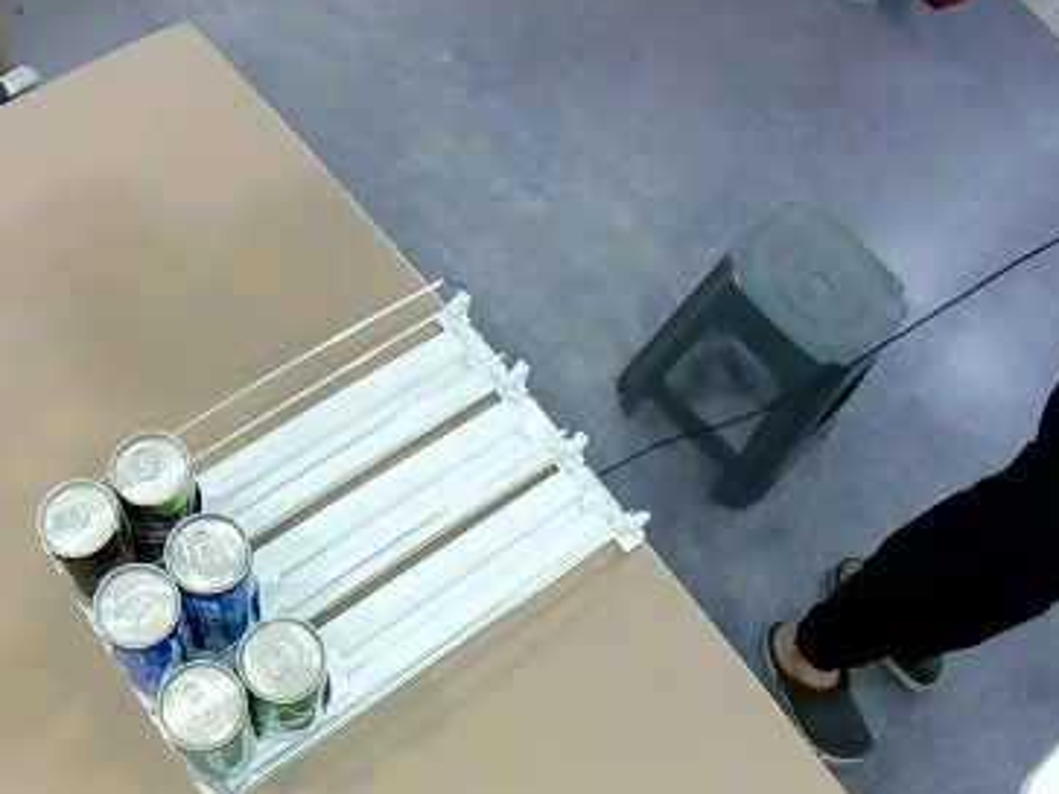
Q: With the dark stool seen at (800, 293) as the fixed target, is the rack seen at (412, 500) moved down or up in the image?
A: Up
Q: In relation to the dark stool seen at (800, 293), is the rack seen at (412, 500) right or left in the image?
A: Left
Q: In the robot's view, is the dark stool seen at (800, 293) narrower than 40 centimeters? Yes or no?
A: Yes
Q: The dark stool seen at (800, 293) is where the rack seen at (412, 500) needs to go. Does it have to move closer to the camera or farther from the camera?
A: Farther
